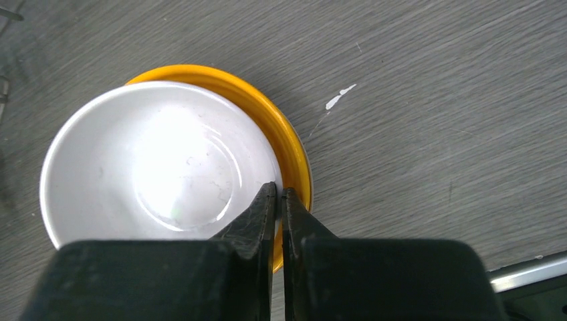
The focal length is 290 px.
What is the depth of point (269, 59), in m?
0.22
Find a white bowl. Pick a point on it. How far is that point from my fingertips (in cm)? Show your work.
Where the fingertips would meet: at (279, 194), depth ≈ 14.9 cm
White bowl: at (154, 160), depth ≈ 16.8 cm
Ahead = object depth - fingertip depth = 16.8 - 14.9 = 1.9 cm
Right of the fingertips ≈ -7.3 cm
Down from the fingertips ≈ -1.7 cm
Straight-line distance = √(ahead² + right² + down²) = √(1.9² + (-7.3)² + (-1.7)²) = 7.7 cm
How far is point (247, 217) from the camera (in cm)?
10.1
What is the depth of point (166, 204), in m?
0.17
